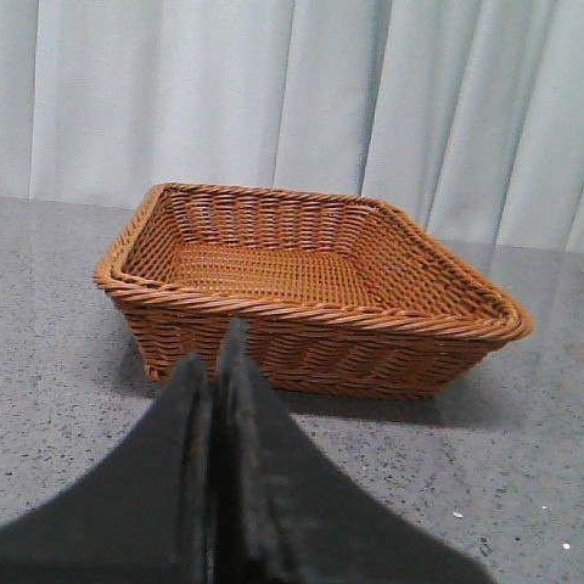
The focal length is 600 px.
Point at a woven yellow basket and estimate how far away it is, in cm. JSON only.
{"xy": [381, 323], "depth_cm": 30.2}
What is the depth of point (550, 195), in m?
0.782
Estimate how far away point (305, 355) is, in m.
0.326
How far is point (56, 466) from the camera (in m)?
0.270
